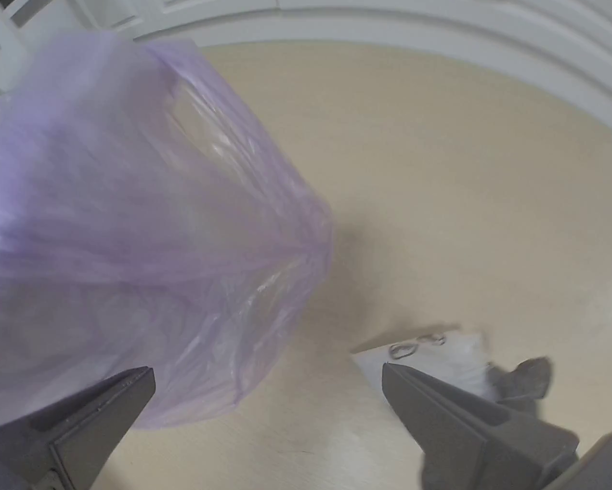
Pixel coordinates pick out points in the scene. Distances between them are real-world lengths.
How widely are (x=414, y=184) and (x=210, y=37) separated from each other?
2.212 ft

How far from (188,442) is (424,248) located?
32.6 centimetres

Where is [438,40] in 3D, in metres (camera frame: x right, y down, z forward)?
(0.280, -0.399, 0.392)

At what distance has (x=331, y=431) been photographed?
20.2 cm

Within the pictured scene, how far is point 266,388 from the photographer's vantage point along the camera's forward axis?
22.4 cm

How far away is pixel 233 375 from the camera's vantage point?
0.227 metres

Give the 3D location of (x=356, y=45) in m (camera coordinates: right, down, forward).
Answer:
(0.124, -0.427, 0.457)

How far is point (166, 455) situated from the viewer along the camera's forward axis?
193 mm

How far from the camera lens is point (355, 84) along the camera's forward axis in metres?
0.395

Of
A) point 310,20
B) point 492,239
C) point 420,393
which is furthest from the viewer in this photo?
point 310,20

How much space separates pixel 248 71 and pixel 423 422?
0.604 m

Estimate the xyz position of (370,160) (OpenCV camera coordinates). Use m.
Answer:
(0.087, -0.110, 0.322)

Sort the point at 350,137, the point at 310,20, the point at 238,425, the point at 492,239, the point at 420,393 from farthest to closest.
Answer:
the point at 310,20, the point at 350,137, the point at 492,239, the point at 238,425, the point at 420,393

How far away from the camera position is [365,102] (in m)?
0.371

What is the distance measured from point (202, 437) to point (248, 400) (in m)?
0.067

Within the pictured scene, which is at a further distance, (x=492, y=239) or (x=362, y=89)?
(x=362, y=89)

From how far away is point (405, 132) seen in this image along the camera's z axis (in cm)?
33.6

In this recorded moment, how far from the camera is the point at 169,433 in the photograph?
20.5 centimetres

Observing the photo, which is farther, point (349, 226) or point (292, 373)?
point (349, 226)

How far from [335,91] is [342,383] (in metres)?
0.427

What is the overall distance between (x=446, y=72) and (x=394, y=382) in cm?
53.0

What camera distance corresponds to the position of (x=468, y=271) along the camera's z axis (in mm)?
250

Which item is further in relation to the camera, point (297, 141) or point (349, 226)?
point (297, 141)
